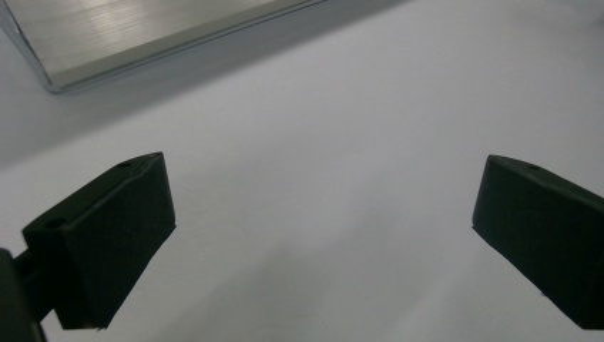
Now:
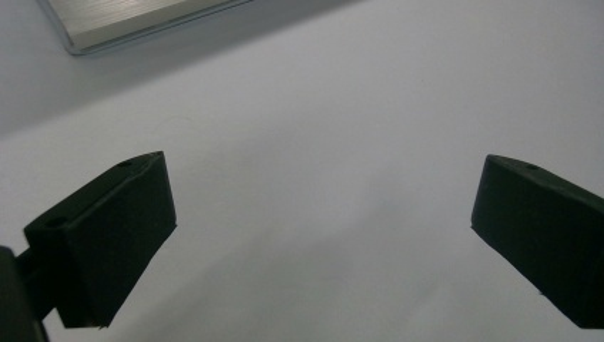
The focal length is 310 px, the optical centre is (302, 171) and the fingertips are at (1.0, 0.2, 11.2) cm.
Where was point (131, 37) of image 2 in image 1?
[111, 73]
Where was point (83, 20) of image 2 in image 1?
[62, 59]
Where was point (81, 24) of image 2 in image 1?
[61, 63]
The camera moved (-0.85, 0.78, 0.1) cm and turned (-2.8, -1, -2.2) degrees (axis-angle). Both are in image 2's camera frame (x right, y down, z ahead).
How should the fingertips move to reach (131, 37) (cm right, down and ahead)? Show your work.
Same point in image 1: (111, 73)
Lens distortion: small
Corrected for the turn = (111, 73) rotated by (2.8, 1, 2.2) degrees = (119, 50)
Shift in y = 50 - 37 = 13 px
Pixels from centre = 50 - 171 = -121 px
Depth = (focal length × move down - pixels from centre × move ahead) / shift = (310 × 0.78 - (-121) × 0.1) / 13 = (241.8 - (-12.1)) / 13 = 253.9 / 13 = 19.5 cm
Right of the camera = (x - centre x) × depth / focal length = (131 - 302) × 19.5 / 310 = -10.8 cm
Down from the camera = (y - centre y) × depth / focal length = (37 - 171) × 19.5 / 310 = -8.4 cm
From the fingertips = (right, down, depth) - fingertips = (-10.8, -8.4, 19.5) - (1.0, 0.2, 11.2) = (-11.8, -8.6, 8.3) cm
Between the fingers? no
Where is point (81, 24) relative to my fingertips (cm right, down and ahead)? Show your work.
Same point in image 1: (61, 63)
Lens distortion: small
Corrected for the turn = (61, 63) rotated by (2.8, 1, 2.2) degrees = (70, 38)
Shift in y = 38 - 24 = 14 px
Pixels from centre = 38 - 171 = -133 px
Depth = (focal length × move down - pixels from centre × move ahead) / shift = (310 × 0.78 - (-133) × 0.1) / 14 = (241.8 - (-13.3)) / 14 = 255.1 / 14 = 18.2 cm
Right of the camera = (x - centre x) × depth / focal length = (81 - 302) × 18.2 / 310 = -13.0 cm
Down from the camera = (y - centre y) × depth / focal length = (24 - 171) × 18.2 / 310 = -8.6 cm
From the fingertips = (right, down, depth) - fingertips = (-13.0, -8.6, 18.2) - (1.0, 0.2, 11.2) = (-14.0, -8.8, 7.0) cm
Between the fingers? no
